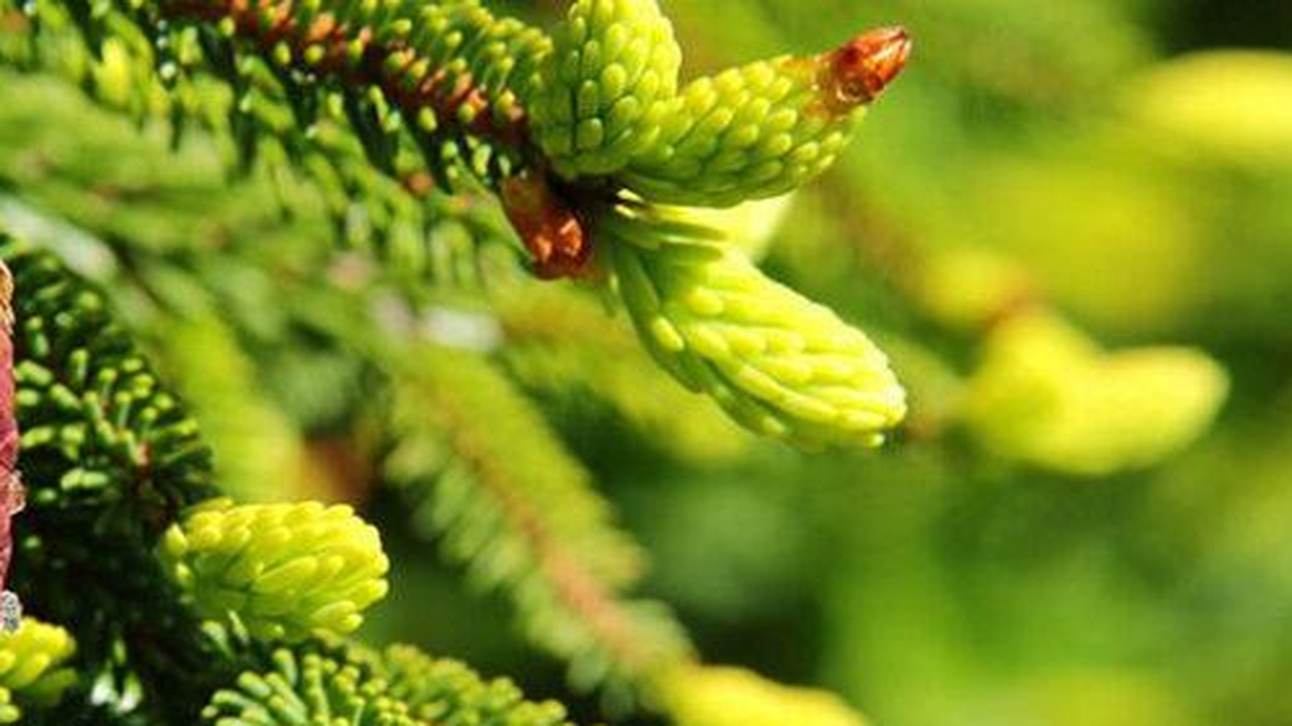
- object width the green cone-shaped bud @ (748, 334): 11 millimetres
- est. length of the green cone-shaped bud @ (748, 334): 29 millimetres
- lens-to-conifer branch @ (523, 518) distance: 393 millimetres
- the green cone-shaped bud @ (748, 334) depth: 257 millimetres
